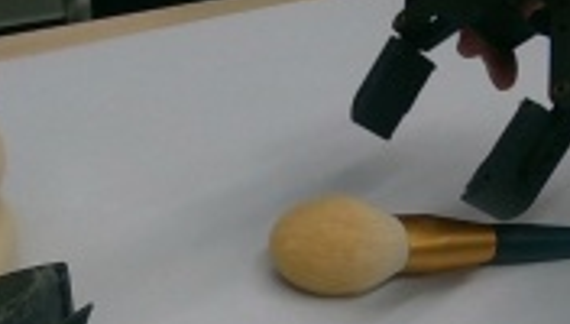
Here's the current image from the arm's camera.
<question>depth of the point at <273, 202></question>
<answer>around 14 inches</answer>
<question>depth of the point at <438, 140></question>
<answer>around 17 inches</answer>
<question>Where along the depth axis is the point at <289, 72>, counting from the camera?</question>
<answer>around 20 inches</answer>
<question>Estimate the camera's range to the point at <218, 202>.</question>
<answer>around 14 inches</answer>
<question>does the camera sit more than 30 inches from the point at <153, 37>
Reply YES or NO.</question>
<answer>NO</answer>
<question>Can you tell how far the point at <309, 251> is from the camera?</question>
<answer>around 11 inches</answer>
